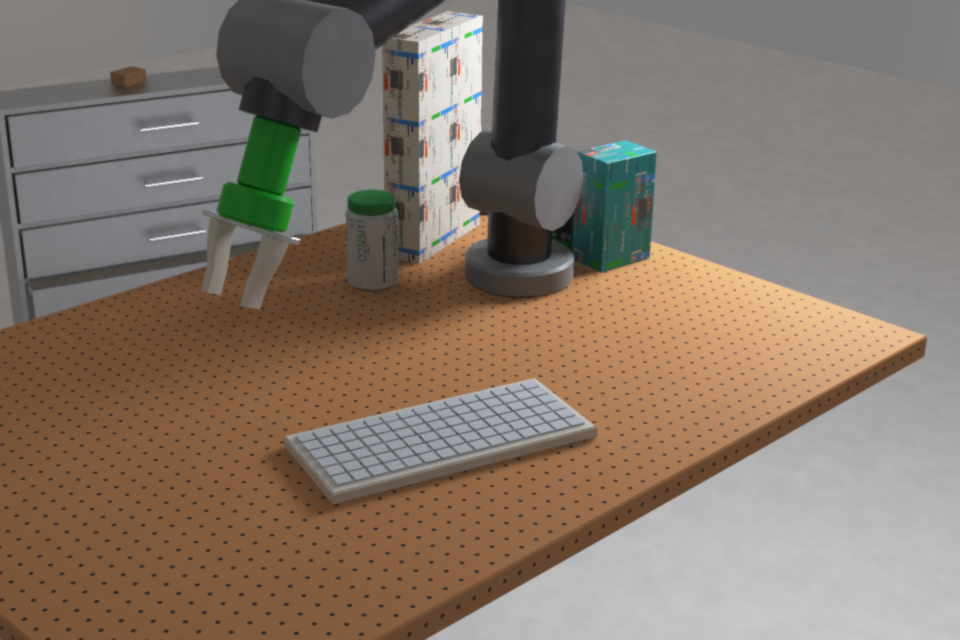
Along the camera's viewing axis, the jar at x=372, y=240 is 1.88 metres out.
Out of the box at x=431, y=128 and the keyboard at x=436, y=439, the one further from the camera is the box.
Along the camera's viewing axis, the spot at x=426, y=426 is 1.55 metres out.
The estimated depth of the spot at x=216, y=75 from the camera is 3.74 metres.
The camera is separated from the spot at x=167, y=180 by 3.68 metres.
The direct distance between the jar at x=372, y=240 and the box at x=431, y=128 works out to 0.18 metres.
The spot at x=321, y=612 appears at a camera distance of 1.28 metres.
